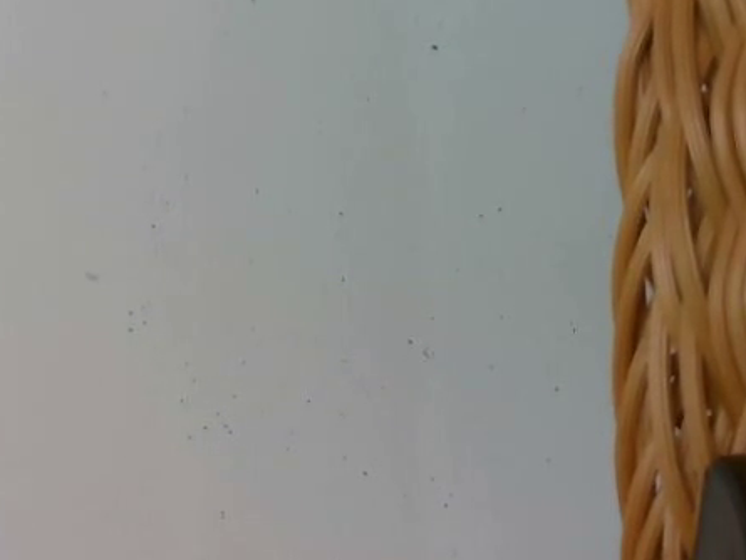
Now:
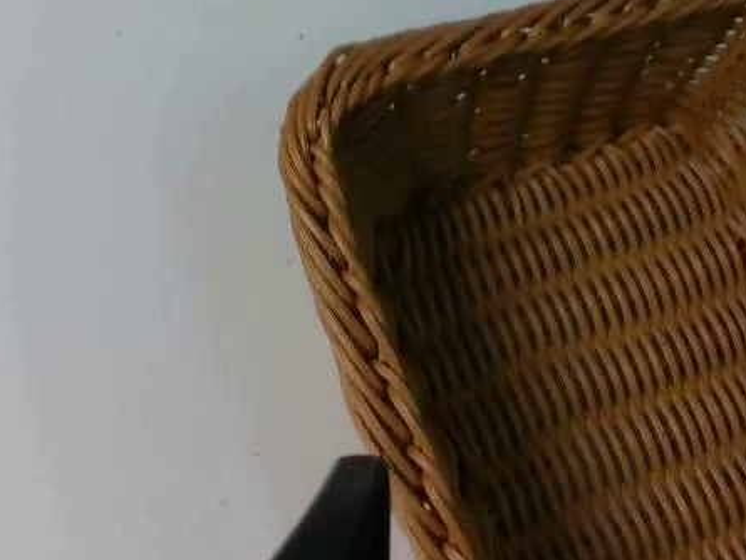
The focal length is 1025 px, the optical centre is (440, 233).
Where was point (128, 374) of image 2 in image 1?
out of view
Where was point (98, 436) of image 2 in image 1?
out of view
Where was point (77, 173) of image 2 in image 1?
out of view
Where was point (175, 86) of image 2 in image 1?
out of view
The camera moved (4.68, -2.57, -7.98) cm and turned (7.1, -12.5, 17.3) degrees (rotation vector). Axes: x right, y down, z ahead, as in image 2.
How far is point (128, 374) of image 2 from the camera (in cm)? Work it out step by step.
Match in image 1: out of view, so can't triangulate
Depth ≈ 34.2 cm
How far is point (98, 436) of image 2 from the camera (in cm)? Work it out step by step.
Match in image 1: out of view, so can't triangulate
Depth ≈ 33.3 cm
